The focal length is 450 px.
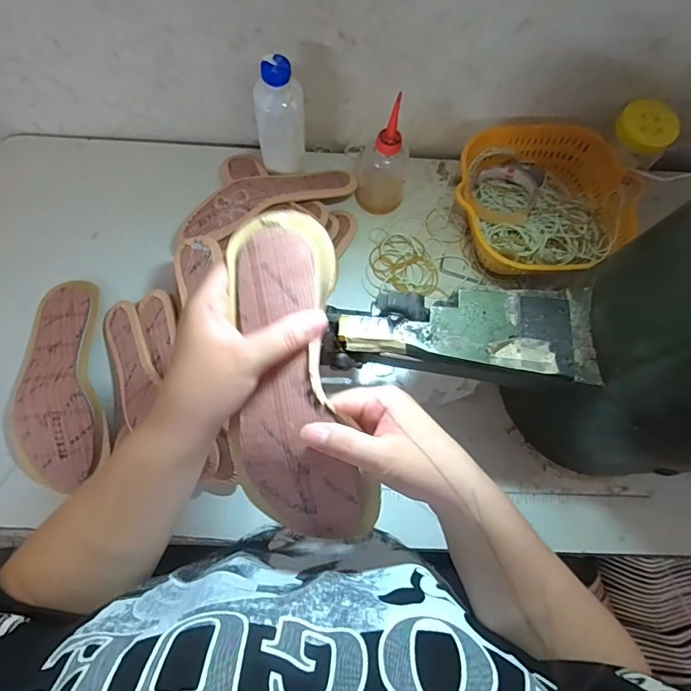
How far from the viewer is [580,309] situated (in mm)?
396

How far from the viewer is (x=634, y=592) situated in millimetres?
940

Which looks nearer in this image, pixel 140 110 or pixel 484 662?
pixel 484 662

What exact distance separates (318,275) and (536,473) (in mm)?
392

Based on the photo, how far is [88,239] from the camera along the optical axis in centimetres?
59.3

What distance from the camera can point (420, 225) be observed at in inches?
24.37

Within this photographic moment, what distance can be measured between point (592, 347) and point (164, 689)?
378 millimetres

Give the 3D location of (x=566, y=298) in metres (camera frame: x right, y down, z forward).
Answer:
(0.198, -0.042, 0.403)

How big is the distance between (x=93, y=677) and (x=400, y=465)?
0.197m

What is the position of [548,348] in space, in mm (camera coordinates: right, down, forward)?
(173, 3, 383)

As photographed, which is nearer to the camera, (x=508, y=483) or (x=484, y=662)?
(x=484, y=662)

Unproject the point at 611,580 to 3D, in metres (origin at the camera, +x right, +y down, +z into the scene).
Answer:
(0.568, 0.503, 0.961)

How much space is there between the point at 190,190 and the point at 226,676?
0.569m

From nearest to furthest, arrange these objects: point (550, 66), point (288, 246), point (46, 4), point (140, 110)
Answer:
point (288, 246), point (46, 4), point (550, 66), point (140, 110)

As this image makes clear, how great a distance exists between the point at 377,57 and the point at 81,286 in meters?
0.452

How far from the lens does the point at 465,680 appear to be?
0.217 meters

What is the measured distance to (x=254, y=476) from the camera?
0.331 m

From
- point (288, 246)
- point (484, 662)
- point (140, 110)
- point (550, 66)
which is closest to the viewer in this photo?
point (484, 662)

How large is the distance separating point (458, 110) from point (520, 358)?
1.196ft

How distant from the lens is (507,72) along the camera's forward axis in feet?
1.722

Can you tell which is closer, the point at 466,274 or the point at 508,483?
the point at 508,483

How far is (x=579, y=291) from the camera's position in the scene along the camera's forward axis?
0.401 metres

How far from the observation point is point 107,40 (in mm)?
492
